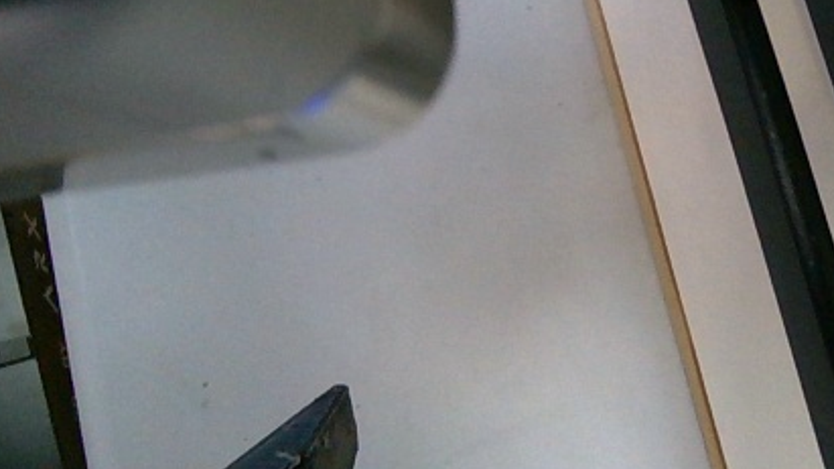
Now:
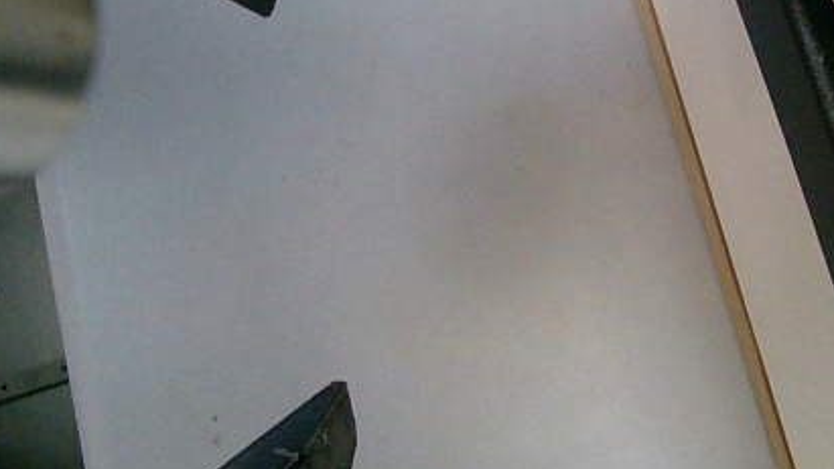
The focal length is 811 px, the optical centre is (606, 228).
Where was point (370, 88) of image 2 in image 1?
hidden
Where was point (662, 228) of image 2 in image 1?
[609, 226]
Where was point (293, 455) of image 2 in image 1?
on the gripper
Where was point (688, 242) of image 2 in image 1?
[632, 240]
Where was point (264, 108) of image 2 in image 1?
hidden
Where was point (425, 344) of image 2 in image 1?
[396, 322]
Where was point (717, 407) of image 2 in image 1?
[652, 384]
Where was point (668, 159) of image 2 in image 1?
[616, 166]
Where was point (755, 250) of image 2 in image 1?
[692, 247]
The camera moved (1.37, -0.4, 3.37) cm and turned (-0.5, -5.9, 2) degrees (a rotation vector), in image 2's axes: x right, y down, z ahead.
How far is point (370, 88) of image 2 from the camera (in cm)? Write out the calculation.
Match in image 1: hidden, so can't triangulate
Depth by eye ~ 25.7 cm
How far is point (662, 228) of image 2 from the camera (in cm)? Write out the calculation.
Match in image 1: (609, 226)
Lens distortion: small
With the camera's turn undone = (609, 226) rotated by (0.5, 5.9, -2) degrees = (693, 217)
Shift in x = 693 - 662 = 31 px
Pixels from centre = 693 - 606 = 87 px
Depth = (focal length * move right - pixels from centre * move ahead) / shift = (811 * 1.37 - 87 * 3.37) / 31 = (1111.07 - 293.19) / 31 = 817.88 / 31 = 26.4 cm
